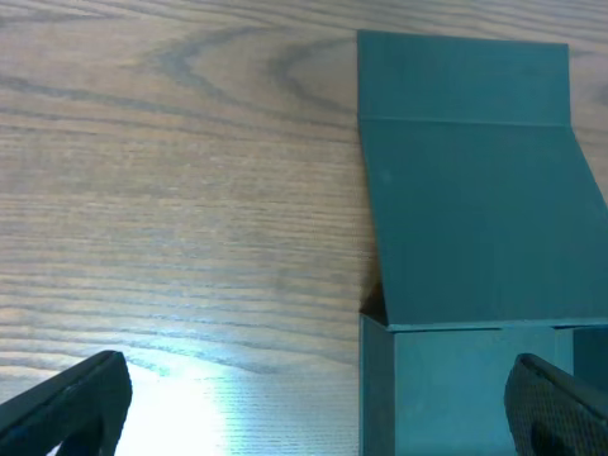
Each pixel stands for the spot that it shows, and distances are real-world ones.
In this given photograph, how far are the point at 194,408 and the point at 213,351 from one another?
0.05 m

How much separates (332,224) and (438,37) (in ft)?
0.64

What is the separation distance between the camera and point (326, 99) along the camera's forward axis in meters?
0.35

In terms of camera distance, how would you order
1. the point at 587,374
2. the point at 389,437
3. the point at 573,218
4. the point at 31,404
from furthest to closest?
1. the point at 587,374
2. the point at 573,218
3. the point at 389,437
4. the point at 31,404

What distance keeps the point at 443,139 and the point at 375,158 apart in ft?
0.22

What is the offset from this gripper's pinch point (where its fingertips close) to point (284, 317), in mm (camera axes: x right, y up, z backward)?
(-18, -39, -243)

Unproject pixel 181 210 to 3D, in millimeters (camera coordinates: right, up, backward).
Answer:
(-98, 14, -334)

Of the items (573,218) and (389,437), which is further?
(573,218)

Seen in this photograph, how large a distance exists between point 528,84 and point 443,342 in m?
0.25

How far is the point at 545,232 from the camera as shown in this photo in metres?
0.31

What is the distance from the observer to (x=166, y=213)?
332mm

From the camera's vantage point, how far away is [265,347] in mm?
336

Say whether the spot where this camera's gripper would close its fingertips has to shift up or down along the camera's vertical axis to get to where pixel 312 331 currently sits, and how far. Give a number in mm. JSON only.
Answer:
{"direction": "down", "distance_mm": 51}

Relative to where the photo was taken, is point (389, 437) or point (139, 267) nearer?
point (389, 437)

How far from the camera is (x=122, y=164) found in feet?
1.08

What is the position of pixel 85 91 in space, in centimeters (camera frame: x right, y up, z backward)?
(-17.4, 10.8, -33.0)

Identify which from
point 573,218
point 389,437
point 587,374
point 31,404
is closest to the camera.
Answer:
point 31,404

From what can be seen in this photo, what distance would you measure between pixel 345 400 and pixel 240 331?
0.10 metres

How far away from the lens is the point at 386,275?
0.28m

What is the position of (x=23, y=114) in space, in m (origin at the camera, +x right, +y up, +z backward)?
(-0.219, 0.089, -0.324)

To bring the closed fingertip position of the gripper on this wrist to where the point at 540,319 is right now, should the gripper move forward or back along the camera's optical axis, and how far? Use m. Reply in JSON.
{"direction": "forward", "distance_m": 0.175}

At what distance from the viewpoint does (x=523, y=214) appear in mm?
315

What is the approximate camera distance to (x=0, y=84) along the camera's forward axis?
324mm

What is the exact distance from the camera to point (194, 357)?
33.0 cm

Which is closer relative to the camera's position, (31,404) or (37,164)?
(31,404)

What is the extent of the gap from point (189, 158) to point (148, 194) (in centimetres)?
4.3

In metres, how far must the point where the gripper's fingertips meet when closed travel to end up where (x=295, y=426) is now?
0.27
